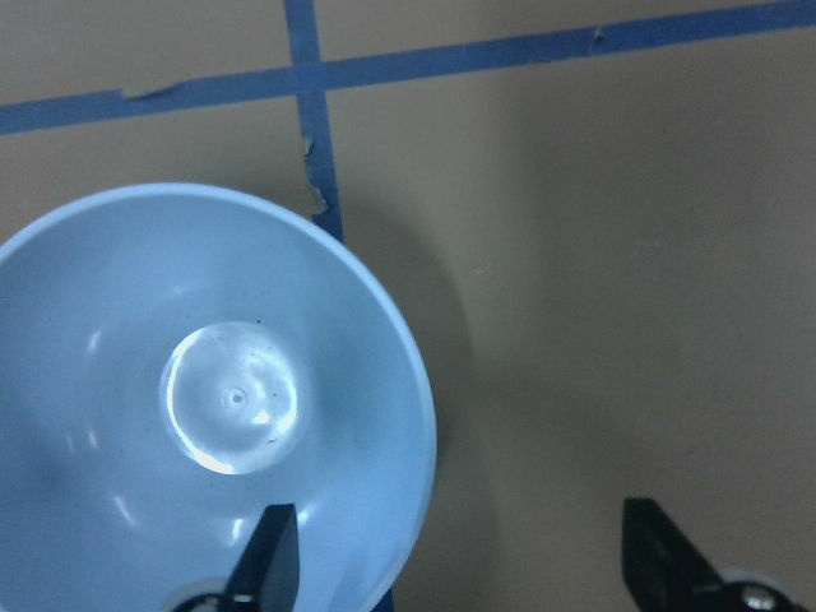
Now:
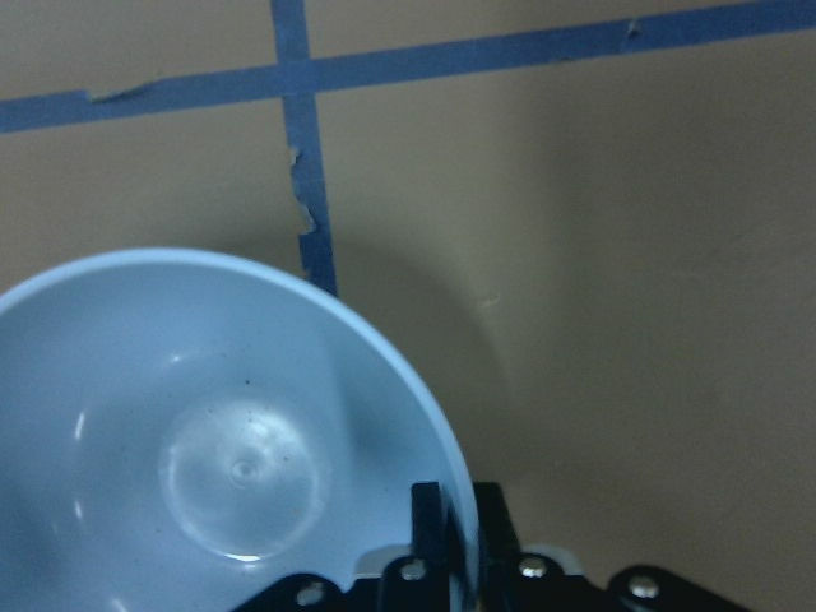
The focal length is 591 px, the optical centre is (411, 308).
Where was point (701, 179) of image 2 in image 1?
[659, 162]
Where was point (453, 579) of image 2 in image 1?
moved
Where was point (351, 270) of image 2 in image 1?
[359, 246]
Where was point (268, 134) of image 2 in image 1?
[284, 127]
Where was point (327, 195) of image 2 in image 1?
[337, 180]
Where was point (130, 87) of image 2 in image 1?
[161, 87]
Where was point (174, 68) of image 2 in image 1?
[200, 70]
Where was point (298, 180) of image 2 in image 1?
[312, 167]
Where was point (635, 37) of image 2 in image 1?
[600, 42]
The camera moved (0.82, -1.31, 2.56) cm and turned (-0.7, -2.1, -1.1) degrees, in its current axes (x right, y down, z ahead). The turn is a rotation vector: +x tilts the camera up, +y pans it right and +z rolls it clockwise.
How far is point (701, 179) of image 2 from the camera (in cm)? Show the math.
Same point in image 1: (659, 162)
Lens distortion: small
Without the rotation = (659, 162) rotated by (0.7, 2.1, 1.1) degrees = (689, 157)
Parallax in y = 157 − 179 = -22 px
Pixels from centre = 157 − 308 = -151 px
Depth = (focal length × move down − pixels from centre × move ahead) ÷ parallax = (591 × (-1.31) − (-151) × 2.56) ÷ (-22) = (-774.21 − (-386.56)) ÷ (-22) = -387.65 ÷ (-22) = 17.6 cm
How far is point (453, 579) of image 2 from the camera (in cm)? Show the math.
Same point in image 1: it moved, so can't triangulate
Estimated depth ≈ 13.5 cm
